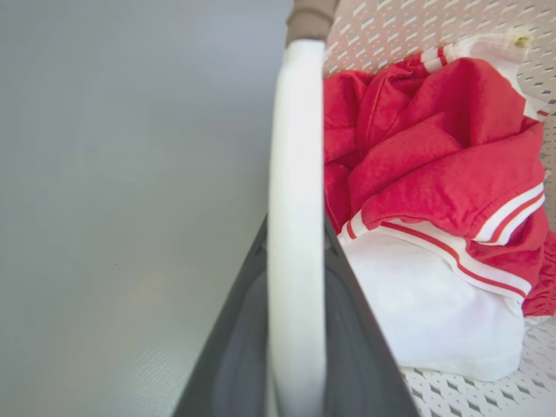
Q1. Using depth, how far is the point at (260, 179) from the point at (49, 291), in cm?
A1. about 19cm

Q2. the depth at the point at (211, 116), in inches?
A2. about 10in

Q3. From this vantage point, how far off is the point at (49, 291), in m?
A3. about 0.22m

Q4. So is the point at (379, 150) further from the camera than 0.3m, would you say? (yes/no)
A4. no

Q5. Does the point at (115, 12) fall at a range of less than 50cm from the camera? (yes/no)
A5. yes

